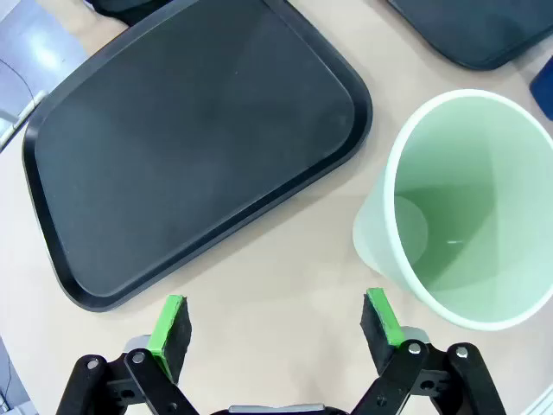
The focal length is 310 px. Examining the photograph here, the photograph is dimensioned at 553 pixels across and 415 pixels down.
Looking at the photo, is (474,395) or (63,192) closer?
(474,395)

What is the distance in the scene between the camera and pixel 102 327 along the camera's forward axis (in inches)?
10.08

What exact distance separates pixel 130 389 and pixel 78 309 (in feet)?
0.771

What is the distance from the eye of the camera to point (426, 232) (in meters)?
0.237

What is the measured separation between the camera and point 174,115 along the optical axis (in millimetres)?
271

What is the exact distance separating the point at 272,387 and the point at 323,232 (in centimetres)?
13.8

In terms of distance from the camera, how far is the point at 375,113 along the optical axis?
25.5 centimetres

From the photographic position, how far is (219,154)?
26.1cm

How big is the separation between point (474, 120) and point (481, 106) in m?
0.011

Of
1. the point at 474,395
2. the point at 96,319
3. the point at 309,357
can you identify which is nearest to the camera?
the point at 474,395

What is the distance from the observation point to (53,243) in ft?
0.868

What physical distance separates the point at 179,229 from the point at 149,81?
15.6 cm

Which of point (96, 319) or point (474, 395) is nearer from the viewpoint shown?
point (474, 395)

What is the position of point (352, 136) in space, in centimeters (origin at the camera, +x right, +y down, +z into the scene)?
(6.3, -6.3, 24.8)

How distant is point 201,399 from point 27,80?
2.134 metres

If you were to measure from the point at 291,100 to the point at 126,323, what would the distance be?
25.1 cm

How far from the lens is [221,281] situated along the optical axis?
0.821 feet

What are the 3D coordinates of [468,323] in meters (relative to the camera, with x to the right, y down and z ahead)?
(0.063, 0.037, 0.085)

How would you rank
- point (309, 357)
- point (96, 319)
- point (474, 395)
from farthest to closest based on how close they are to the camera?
point (96, 319)
point (309, 357)
point (474, 395)

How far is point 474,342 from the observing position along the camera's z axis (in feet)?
0.727

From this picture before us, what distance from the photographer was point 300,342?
0.238 metres

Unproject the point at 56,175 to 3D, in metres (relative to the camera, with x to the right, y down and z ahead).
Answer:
(-0.239, -0.041, 0.280)

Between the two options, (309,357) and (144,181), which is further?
(144,181)
